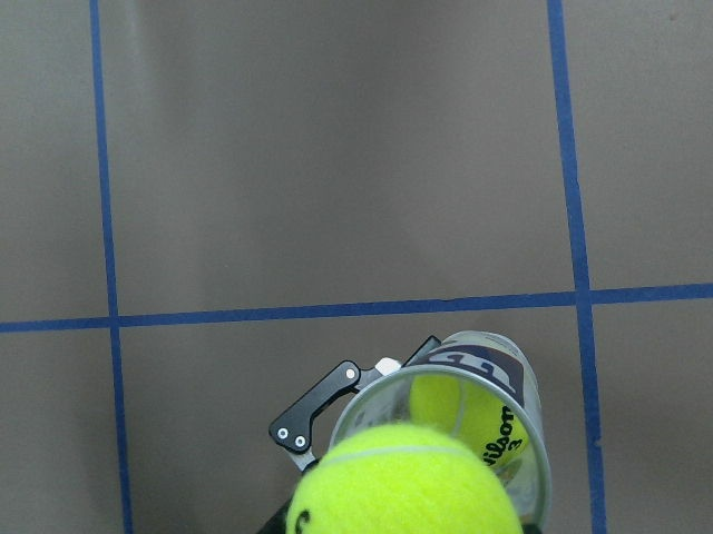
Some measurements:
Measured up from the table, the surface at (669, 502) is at zero centimetres.
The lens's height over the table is forty centimetres.
